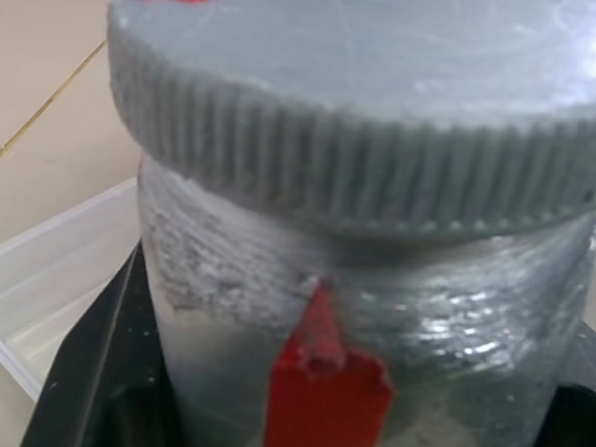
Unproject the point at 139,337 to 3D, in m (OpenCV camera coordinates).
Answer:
(-0.018, 0.013, 0.064)

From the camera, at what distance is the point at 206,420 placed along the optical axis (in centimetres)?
6.2

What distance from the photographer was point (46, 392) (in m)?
0.060

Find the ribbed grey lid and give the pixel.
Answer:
(388,76)

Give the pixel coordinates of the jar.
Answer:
[372, 333]

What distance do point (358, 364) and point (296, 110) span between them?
27 millimetres

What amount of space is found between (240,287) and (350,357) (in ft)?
0.044

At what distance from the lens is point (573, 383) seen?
6.5 centimetres

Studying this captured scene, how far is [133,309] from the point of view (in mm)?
68

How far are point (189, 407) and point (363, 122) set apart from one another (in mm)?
36

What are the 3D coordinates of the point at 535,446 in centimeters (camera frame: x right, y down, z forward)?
(2.7, 2.5, 6.8)

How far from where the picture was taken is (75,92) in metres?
0.421

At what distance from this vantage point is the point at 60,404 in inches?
2.29

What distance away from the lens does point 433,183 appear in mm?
53

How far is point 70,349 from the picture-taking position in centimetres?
6.5

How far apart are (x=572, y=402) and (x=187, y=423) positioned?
1.68 inches
